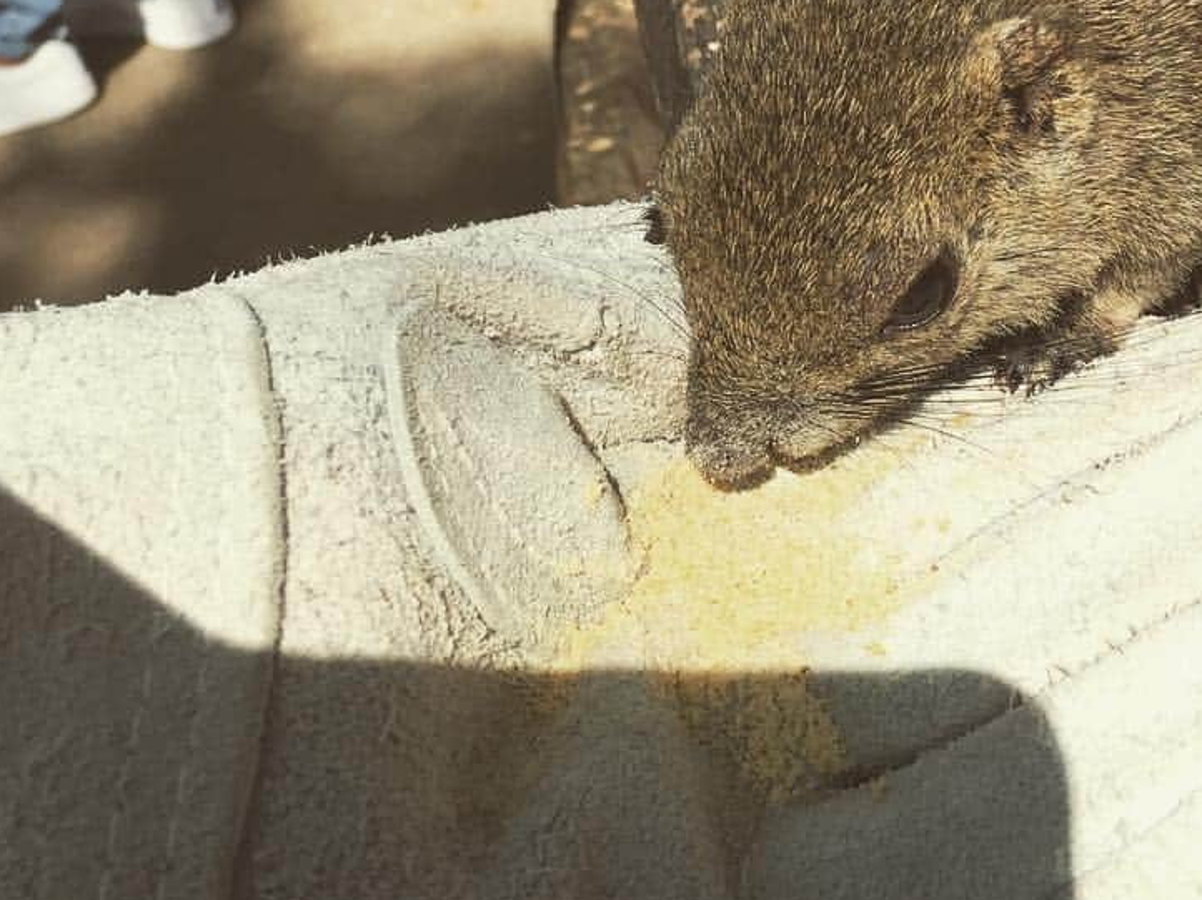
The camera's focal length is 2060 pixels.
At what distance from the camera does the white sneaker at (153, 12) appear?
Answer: 189.7 cm
